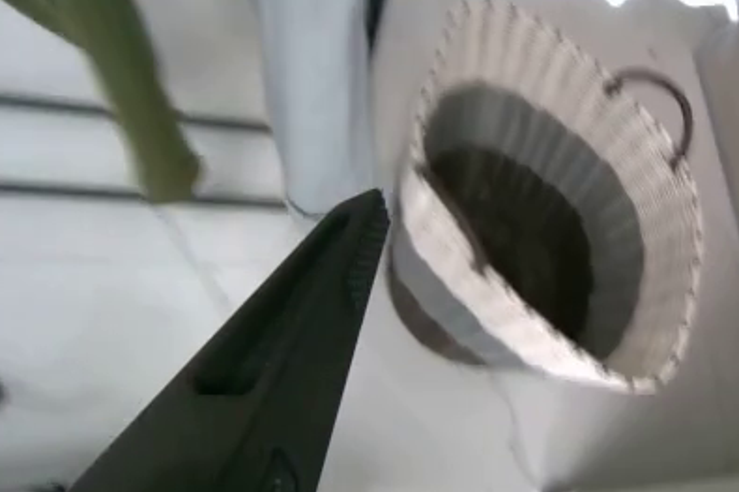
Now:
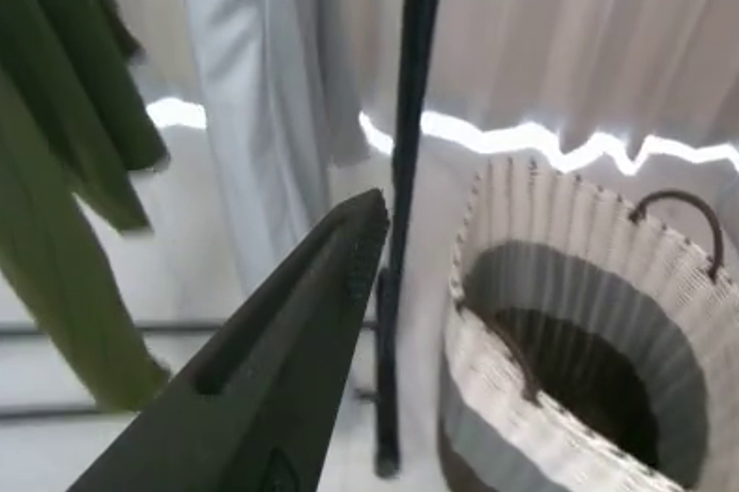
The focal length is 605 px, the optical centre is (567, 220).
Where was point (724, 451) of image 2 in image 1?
[647, 328]
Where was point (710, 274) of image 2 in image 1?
[671, 163]
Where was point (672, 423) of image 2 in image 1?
[607, 282]
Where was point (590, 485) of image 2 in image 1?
[522, 343]
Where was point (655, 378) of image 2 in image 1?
[600, 238]
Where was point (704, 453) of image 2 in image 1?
[629, 322]
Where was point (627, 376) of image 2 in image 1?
[574, 228]
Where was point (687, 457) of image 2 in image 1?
[613, 318]
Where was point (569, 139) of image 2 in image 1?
out of view
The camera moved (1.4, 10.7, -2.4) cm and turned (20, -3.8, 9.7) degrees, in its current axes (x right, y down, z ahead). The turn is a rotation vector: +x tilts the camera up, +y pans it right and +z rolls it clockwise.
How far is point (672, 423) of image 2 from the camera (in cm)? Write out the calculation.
Match in image 1: (607, 282)
Lens distortion: small
Without the rotation = (607, 282) rotated by (-20, 3.8, -9.7) degrees = (684, 501)
Disparity in y = 501 − 423 = 78 px
Pixels from centre = 501 − 220 = 281 px
Depth = (focal length × move down − pixels from centre × move ahead) ÷ disparity = (605 × 10.7 − 281 × (-2.4)) ÷ 78 = (6473.5 − (-674.4)) ÷ 78 = 7147.9 ÷ 78 = 91.6 cm
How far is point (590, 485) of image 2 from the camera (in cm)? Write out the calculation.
Match in image 1: (522, 343)
Lens distortion: small
Without the rotation = (522, 343) rotated by (-20, 3.8, -9.7) degrees = (603, 593)
Disparity in y = 593 − 485 = 108 px
Pixels from centre = 593 − 220 = 373 px
Depth = (focal length × move down − pixels from centre × move ahead) ÷ disparity = (605 × 10.7 − 373 × (-2.4)) ÷ 108 = (6473.5 − (-895.2)) ÷ 108 = 7368.7 ÷ 108 = 68.2 cm
